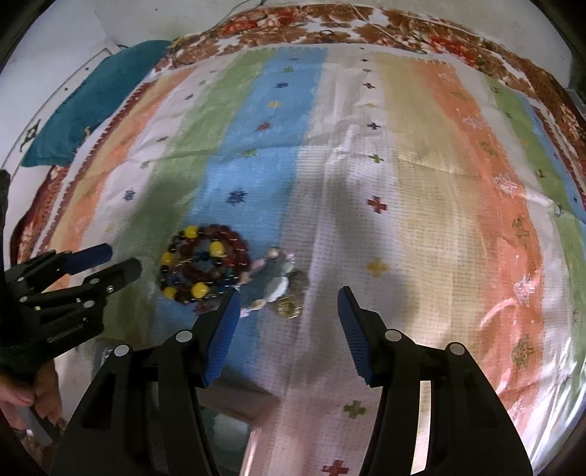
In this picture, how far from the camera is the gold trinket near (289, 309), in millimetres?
171 millimetres
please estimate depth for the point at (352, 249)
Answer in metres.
0.181 metres
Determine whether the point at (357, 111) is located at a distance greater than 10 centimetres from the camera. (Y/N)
Y
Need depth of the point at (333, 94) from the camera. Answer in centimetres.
27.7 centimetres
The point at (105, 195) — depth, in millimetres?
274 millimetres
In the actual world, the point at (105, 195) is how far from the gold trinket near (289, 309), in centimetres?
34.9 centimetres
